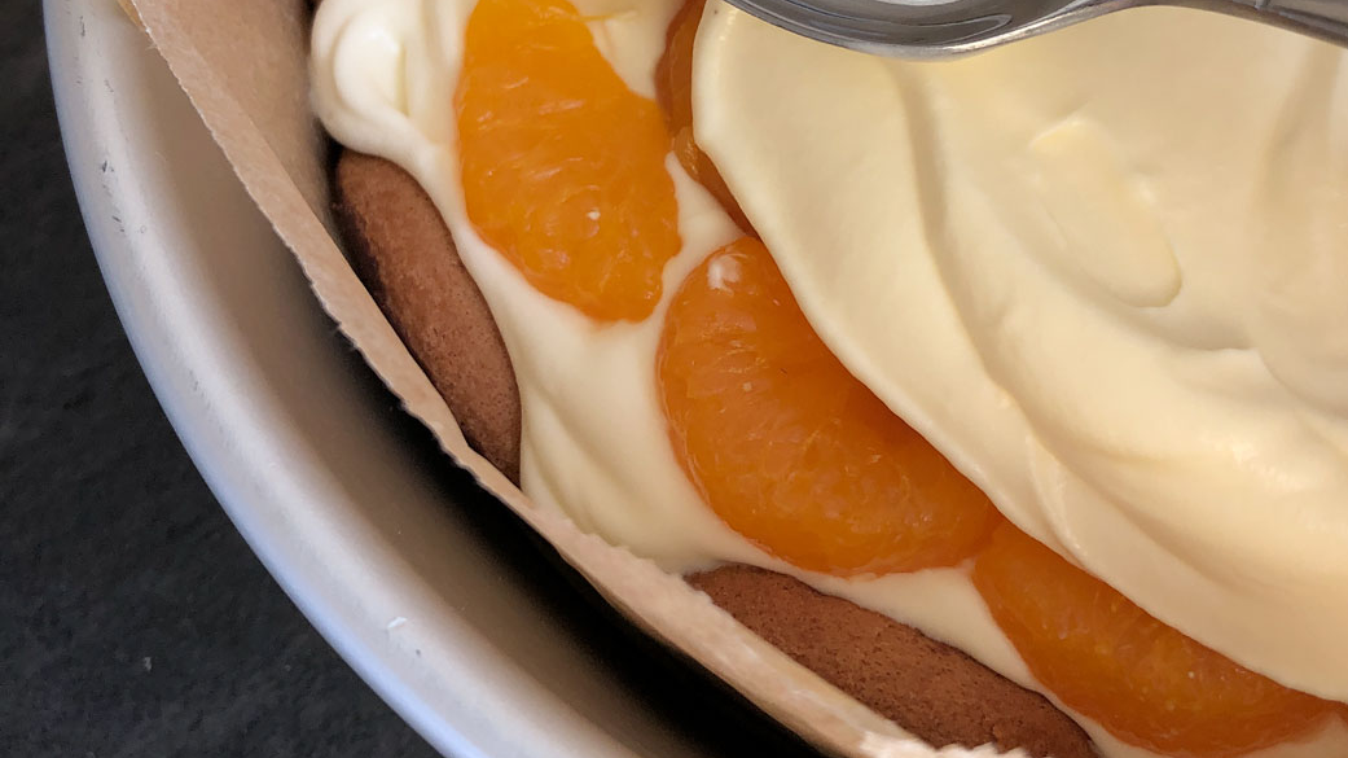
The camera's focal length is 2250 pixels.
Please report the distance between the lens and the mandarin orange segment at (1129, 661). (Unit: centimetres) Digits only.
20.5
